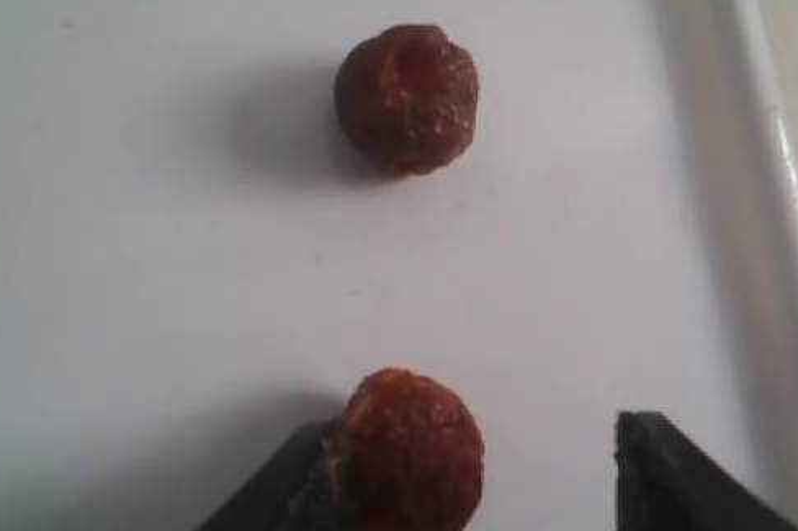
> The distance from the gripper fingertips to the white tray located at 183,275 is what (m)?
Distance is 0.063 meters.
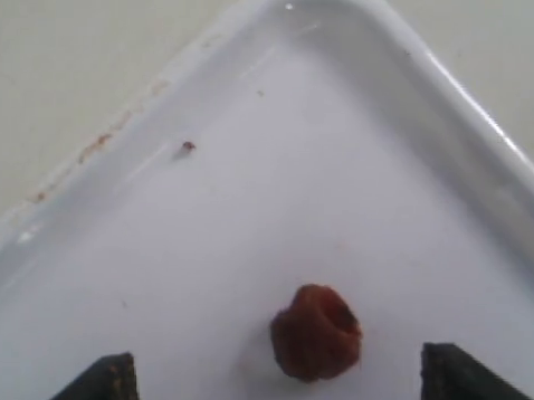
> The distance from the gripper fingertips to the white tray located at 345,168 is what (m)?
Distance is 0.075 meters.
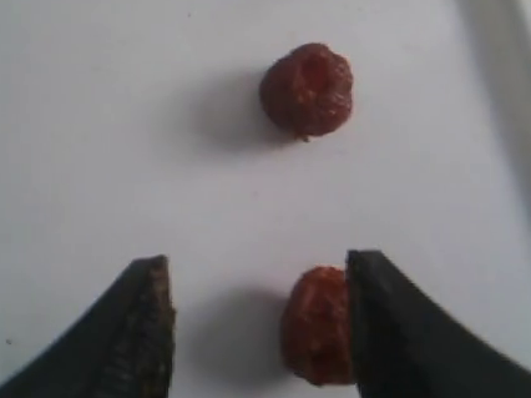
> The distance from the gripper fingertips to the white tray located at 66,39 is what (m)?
Distance is 0.097 meters.
